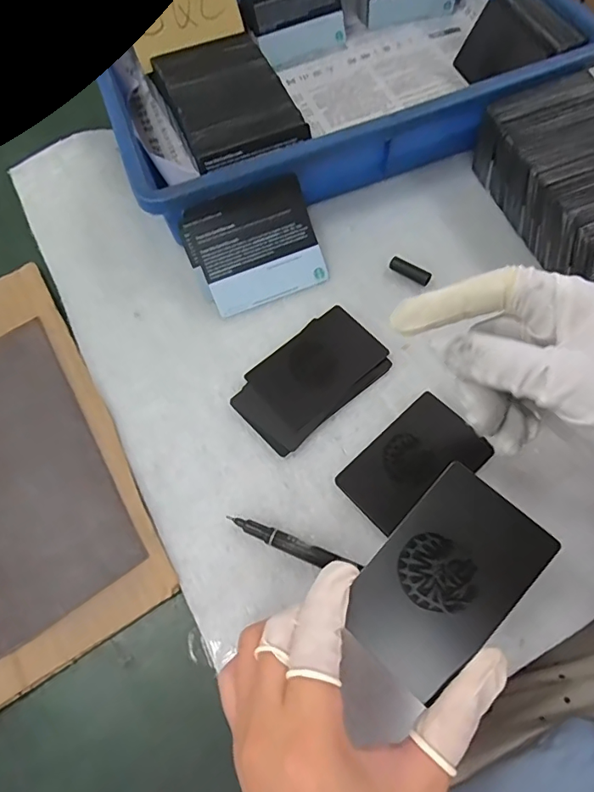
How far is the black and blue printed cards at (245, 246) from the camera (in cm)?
35.2
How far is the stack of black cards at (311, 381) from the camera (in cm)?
32.6
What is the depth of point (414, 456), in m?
0.30
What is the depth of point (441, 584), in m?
0.20
